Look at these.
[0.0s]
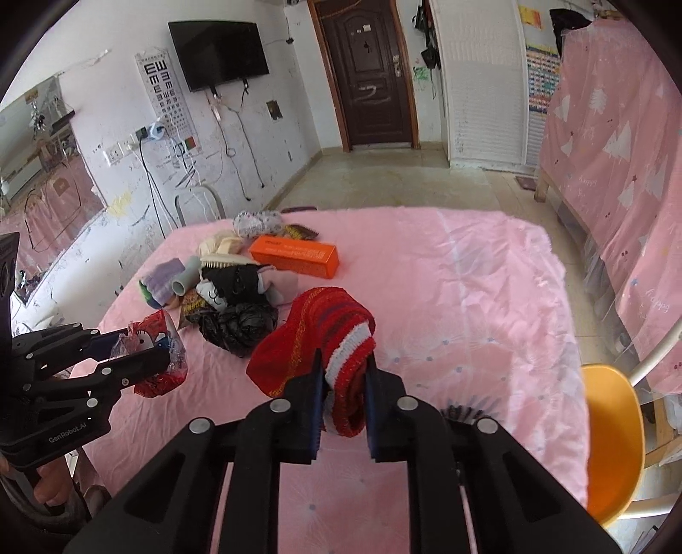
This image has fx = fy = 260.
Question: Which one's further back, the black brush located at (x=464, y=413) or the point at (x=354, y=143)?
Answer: The point at (x=354, y=143)

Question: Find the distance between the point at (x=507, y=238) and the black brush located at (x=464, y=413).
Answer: 7.5 inches

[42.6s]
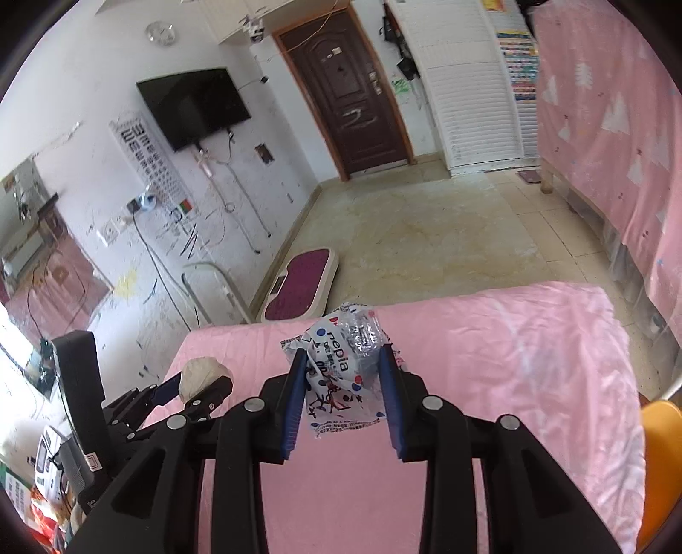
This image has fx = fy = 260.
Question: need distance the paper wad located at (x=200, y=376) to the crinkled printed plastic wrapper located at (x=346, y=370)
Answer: 6.4 inches

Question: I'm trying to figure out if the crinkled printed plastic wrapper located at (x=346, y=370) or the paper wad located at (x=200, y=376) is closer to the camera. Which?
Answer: The crinkled printed plastic wrapper

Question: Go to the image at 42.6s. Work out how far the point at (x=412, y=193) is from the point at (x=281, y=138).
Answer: 56.2 inches

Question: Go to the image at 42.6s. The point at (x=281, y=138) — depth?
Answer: 89.8 inches

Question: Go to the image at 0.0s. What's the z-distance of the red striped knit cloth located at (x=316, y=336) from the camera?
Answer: 4.8 inches

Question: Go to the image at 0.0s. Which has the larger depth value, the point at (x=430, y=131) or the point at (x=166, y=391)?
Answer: The point at (x=430, y=131)

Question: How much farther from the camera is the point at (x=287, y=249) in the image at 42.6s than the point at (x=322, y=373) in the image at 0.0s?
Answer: 80.3 inches

